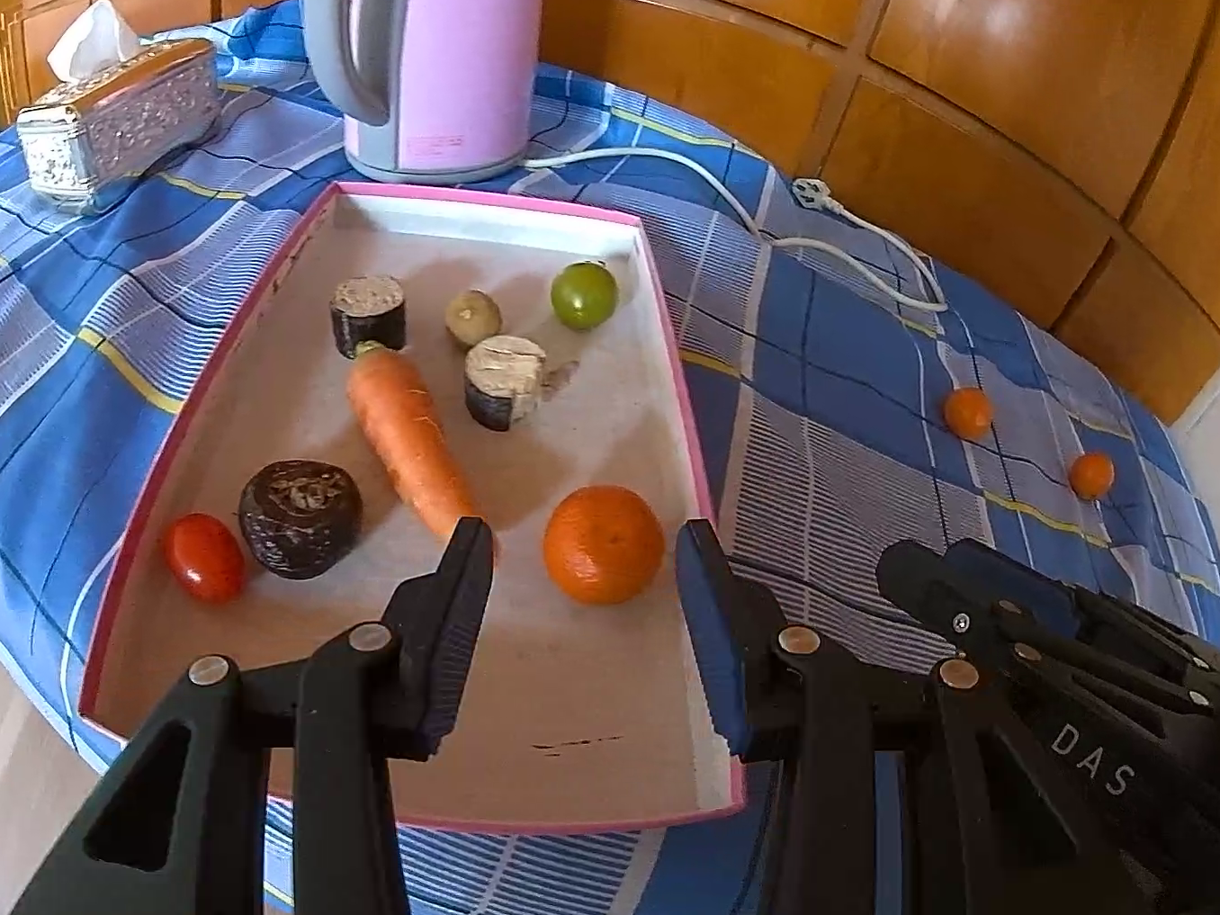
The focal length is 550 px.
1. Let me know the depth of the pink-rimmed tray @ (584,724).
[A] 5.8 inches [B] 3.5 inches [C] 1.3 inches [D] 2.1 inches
A
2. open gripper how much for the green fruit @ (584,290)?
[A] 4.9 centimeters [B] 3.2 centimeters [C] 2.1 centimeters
B
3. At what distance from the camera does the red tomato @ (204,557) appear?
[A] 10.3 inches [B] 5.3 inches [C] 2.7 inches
B
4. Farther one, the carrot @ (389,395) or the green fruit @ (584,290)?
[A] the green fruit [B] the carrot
A
